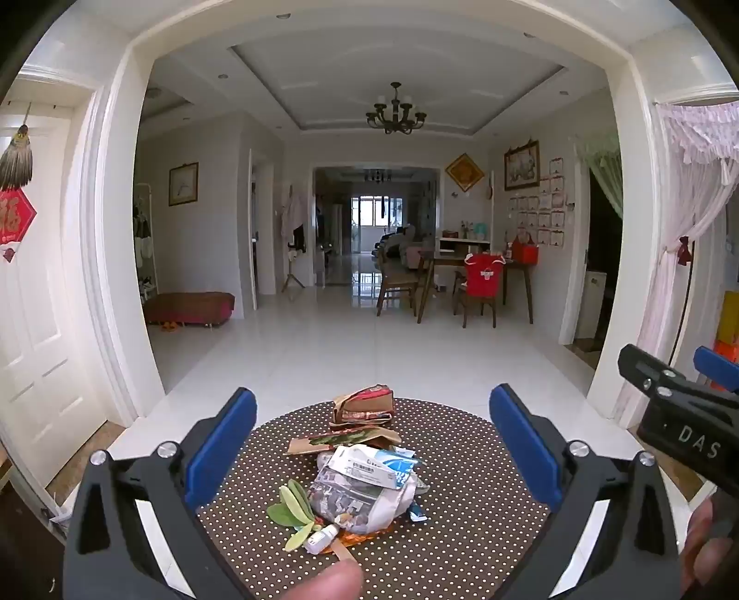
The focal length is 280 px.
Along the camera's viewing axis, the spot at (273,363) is 2.17 m out.
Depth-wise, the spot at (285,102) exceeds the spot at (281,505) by 2.37 m.
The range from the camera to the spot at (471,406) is 1.64 m.
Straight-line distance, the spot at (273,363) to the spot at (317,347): 0.46 m.
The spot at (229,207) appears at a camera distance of 2.75 m.
